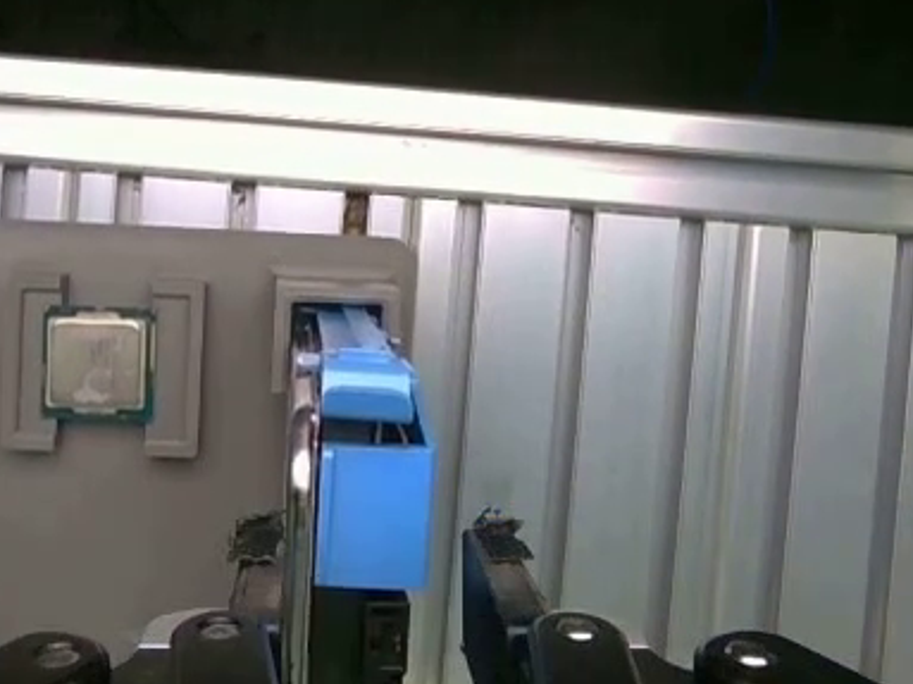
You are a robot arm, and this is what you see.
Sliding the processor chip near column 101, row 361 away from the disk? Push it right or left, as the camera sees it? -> Left.
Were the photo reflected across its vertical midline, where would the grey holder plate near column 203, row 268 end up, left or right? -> Right.
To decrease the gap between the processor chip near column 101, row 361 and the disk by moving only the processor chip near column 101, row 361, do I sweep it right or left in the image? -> Right.
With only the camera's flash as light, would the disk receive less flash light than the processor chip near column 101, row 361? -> No.
